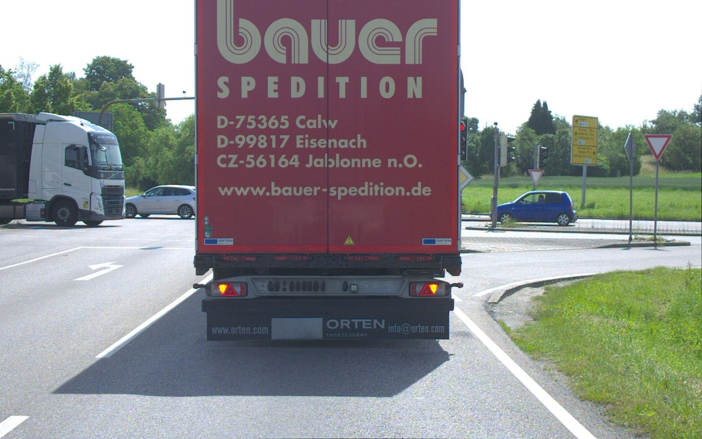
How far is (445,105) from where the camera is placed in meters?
11.9

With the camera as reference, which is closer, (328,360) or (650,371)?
(650,371)

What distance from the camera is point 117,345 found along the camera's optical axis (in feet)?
40.5

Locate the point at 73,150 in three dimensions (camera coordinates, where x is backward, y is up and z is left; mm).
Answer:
(-44374, 2258, 9753)

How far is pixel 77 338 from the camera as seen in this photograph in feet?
42.0

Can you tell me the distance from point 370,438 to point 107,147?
3758cm

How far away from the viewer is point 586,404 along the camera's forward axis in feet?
30.1

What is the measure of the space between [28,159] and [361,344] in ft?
114

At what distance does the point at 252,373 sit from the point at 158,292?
8.31 metres

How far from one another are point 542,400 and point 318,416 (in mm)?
1804

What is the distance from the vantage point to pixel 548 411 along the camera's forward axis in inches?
349

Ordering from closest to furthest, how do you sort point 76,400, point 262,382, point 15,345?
point 76,400 < point 262,382 < point 15,345

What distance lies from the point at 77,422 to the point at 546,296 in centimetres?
1169

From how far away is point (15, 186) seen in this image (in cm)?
4462

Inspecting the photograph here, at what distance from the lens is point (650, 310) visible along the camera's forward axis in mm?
19019

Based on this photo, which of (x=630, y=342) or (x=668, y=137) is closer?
(x=630, y=342)

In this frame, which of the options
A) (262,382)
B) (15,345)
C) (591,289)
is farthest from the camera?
(591,289)

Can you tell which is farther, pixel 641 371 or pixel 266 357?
pixel 266 357

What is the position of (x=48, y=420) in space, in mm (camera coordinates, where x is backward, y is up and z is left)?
(-8294, -1347, 1985)

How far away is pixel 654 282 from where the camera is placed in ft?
73.7

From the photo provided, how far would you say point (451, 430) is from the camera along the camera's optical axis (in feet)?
27.0

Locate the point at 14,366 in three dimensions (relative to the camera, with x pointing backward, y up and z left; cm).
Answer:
(-1074, -129, 287)

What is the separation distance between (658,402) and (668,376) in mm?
1412
